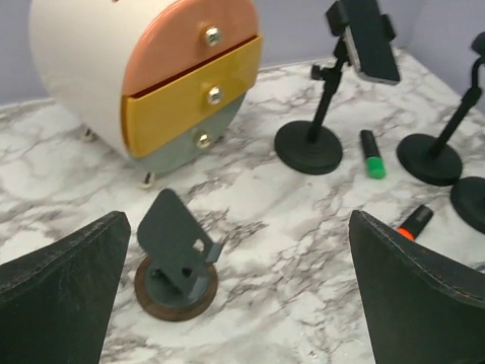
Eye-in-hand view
The phone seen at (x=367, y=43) is the target; the vertical direction the brown disc needs to travel in the image is up.
The gripper backs away from the phone by moving to the left.
Moving the phone over to the brown disc requires a horizontal shift in the frame to the left.
